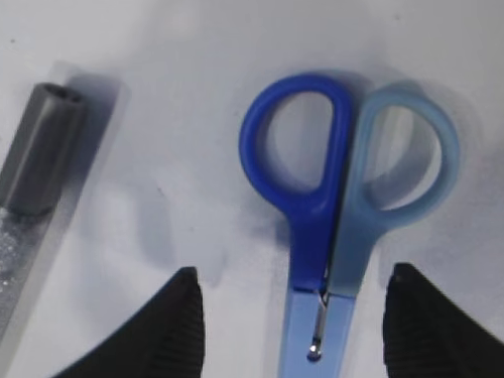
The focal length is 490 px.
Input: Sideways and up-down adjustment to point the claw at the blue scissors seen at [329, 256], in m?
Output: 0.010 meters right / 0.001 meters up
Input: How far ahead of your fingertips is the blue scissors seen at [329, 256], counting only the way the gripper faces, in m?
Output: 0.007 meters
